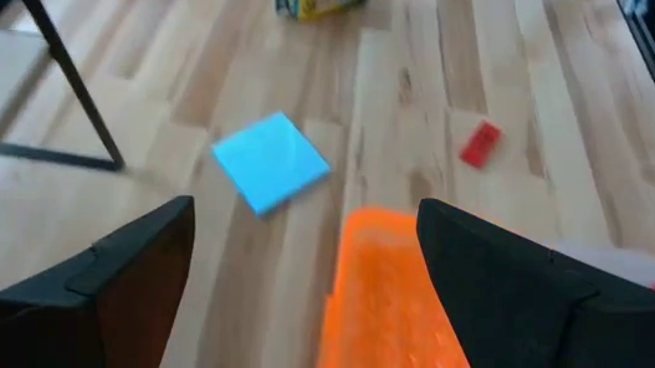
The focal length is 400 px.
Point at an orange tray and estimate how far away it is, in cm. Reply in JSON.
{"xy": [388, 330], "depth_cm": 28.0}
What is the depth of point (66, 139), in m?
0.36
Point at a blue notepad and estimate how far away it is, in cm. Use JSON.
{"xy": [271, 162], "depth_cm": 35.1}
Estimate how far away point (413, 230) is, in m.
0.31
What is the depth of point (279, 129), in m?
0.37
